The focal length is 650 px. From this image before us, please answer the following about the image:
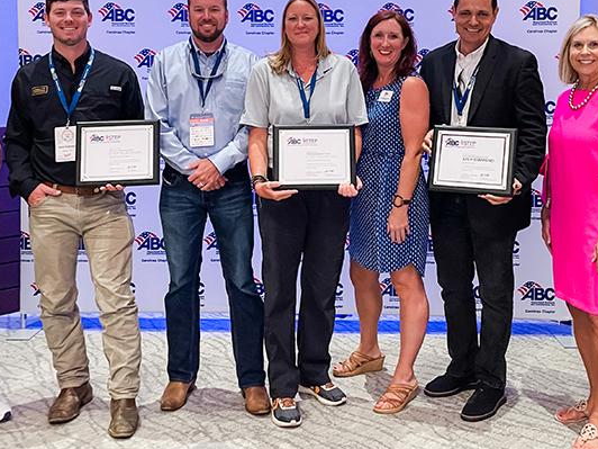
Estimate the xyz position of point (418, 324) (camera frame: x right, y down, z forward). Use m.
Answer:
(0.57, 0.47, 3.11)

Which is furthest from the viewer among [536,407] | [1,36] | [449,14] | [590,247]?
[1,36]

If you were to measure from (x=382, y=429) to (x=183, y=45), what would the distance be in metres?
1.95

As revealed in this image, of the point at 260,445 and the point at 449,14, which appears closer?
the point at 260,445

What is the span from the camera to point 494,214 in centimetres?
286

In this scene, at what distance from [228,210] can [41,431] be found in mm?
1292

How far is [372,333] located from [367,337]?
43mm

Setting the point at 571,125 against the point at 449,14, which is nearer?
the point at 571,125

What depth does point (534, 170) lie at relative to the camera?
2.82 meters

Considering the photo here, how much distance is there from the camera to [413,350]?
3143mm

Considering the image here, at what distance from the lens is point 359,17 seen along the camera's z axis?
4175mm

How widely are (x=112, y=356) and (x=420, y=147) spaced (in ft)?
5.45

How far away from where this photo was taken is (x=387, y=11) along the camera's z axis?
2.92 m

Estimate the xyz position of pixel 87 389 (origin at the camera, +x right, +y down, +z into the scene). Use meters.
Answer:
(-1.03, 0.81, 3.20)

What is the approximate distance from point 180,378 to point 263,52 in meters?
2.21

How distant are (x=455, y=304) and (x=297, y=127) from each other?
1.18m

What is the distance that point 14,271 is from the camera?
4.73 m

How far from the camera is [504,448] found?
9.02 ft

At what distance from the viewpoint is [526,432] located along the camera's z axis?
2897mm

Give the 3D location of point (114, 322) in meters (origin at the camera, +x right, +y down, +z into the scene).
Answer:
(-0.83, 0.44, 2.93)

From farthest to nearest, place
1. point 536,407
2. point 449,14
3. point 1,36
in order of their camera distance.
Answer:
point 1,36, point 449,14, point 536,407

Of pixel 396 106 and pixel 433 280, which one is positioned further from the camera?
pixel 433 280

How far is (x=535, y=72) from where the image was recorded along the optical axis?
283cm
